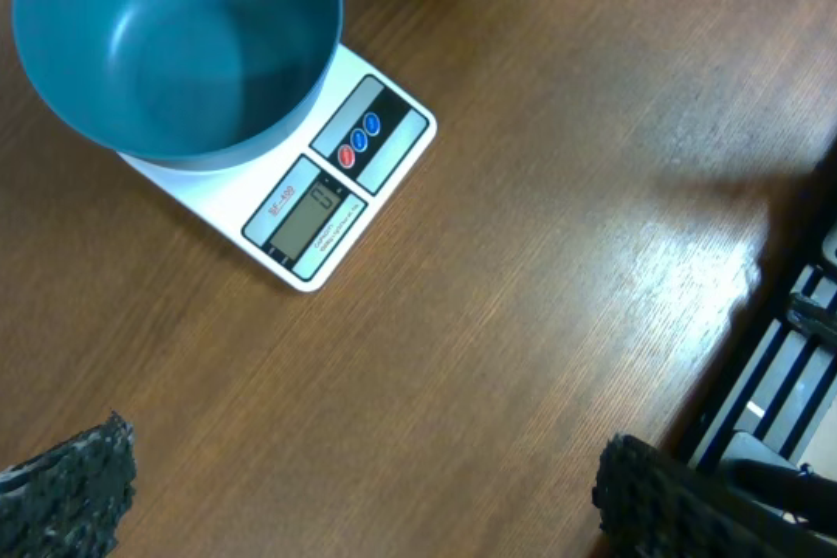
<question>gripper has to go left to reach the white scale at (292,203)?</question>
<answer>Yep</answer>
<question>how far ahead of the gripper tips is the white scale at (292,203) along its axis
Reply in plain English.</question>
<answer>Projected onto the approach axis, the distance from the fingertips to the white scale at (292,203) comes to 0.249 meters.</answer>
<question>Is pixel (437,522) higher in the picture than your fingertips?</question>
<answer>Nope.</answer>
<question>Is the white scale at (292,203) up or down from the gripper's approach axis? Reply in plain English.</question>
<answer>For pointing at the white scale at (292,203), the required vertical shift in the gripper frame is down.</answer>
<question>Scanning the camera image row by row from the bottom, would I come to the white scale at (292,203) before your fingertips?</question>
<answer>Nope.</answer>
